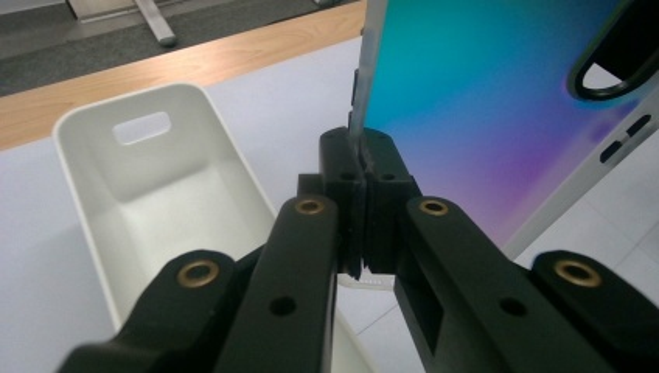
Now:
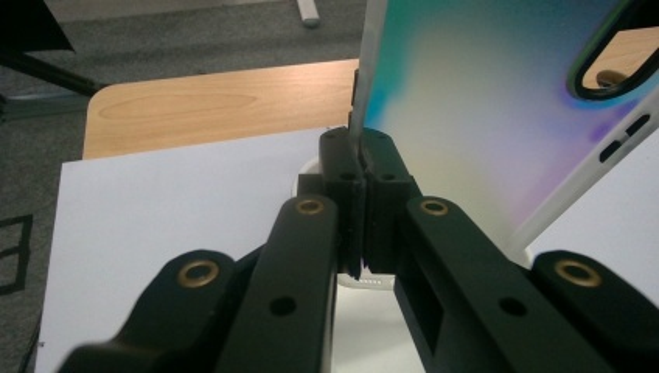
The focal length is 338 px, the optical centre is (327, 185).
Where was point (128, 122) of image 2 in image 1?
out of view
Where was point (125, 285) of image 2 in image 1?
out of view
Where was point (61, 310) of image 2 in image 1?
out of view
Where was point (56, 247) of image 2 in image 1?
out of view
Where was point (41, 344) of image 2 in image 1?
out of view
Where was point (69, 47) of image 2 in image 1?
out of view
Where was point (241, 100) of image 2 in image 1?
[58, 107]
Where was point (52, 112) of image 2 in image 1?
out of view
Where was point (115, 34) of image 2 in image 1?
out of view
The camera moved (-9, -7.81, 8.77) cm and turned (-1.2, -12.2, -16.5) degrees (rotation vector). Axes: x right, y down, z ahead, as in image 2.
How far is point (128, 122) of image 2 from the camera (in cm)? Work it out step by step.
In image 1: out of view, so can't triangulate
Depth by eye ≈ 29.3 cm
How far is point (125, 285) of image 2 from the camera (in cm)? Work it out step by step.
In image 1: out of view, so can't triangulate
Depth by eye ≈ 20.6 cm
